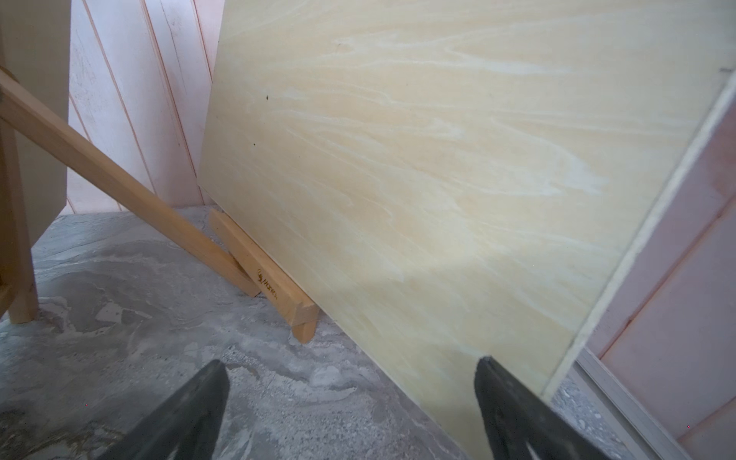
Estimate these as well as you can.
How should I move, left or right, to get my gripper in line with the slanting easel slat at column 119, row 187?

I'd say left.

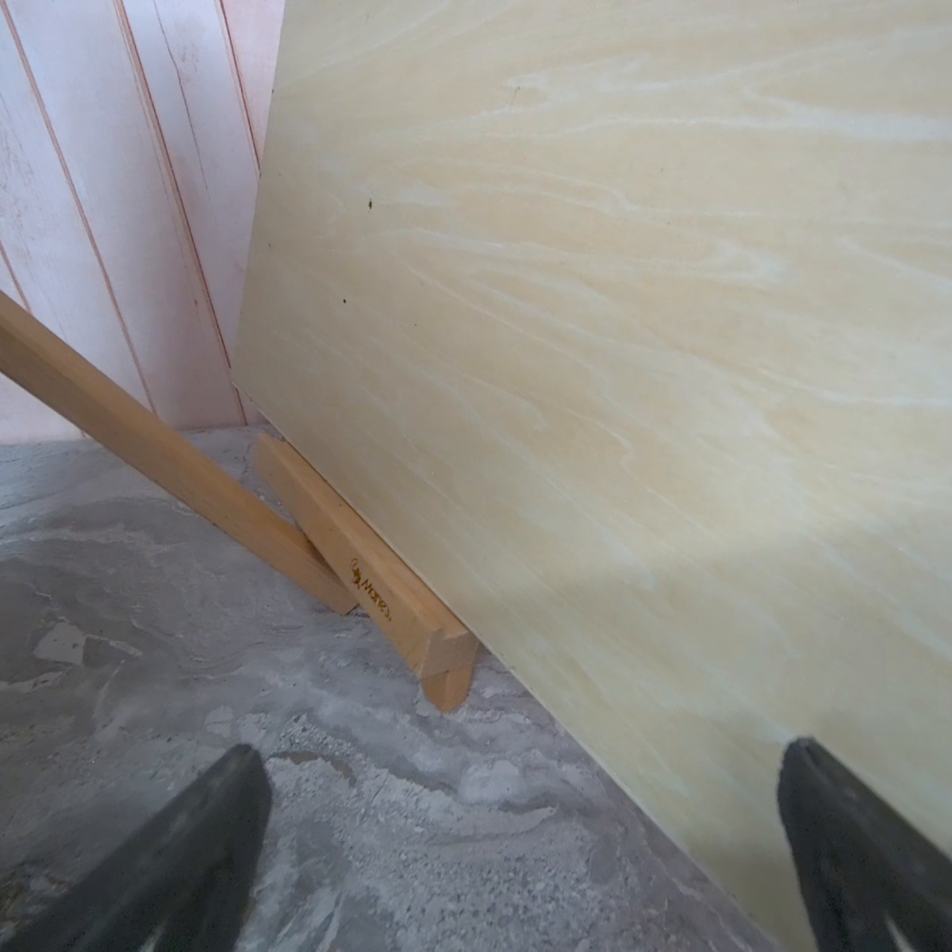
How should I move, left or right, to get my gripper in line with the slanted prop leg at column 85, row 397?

I'd say left.

